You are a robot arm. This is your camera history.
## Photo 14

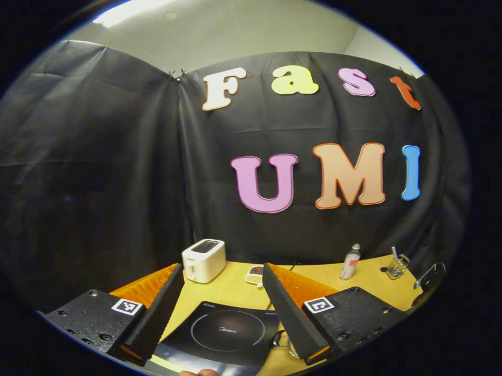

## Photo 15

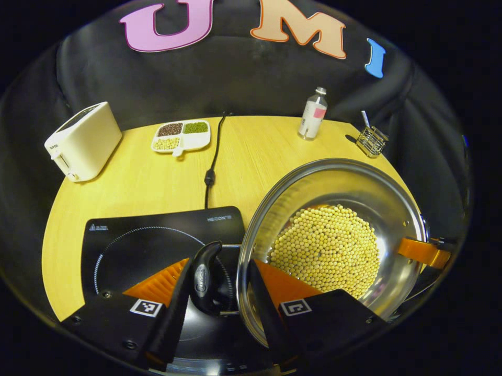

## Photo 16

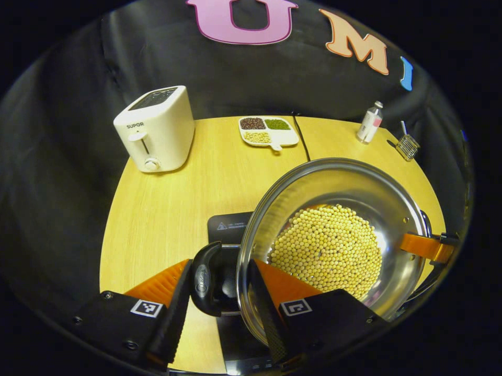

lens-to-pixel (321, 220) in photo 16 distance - 8.2 inches.
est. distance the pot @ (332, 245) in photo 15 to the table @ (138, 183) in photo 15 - 14.6 inches.
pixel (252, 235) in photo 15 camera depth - 5.1 inches.
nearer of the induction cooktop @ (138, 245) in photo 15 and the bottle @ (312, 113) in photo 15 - The induction cooktop.
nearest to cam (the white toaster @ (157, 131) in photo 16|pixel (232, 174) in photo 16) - The white toaster @ (157, 131) in photo 16.
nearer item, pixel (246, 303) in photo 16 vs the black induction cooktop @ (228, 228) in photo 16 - Pixel (246, 303) in photo 16.
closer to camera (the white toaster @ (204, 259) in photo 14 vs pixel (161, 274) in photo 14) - Pixel (161, 274) in photo 14.
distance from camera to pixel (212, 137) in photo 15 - 16.7 inches.
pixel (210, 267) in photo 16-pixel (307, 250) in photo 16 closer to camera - Pixel (210, 267) in photo 16.
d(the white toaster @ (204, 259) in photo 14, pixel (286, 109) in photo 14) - 33.8 inches.
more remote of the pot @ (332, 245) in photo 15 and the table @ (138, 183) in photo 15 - The table.
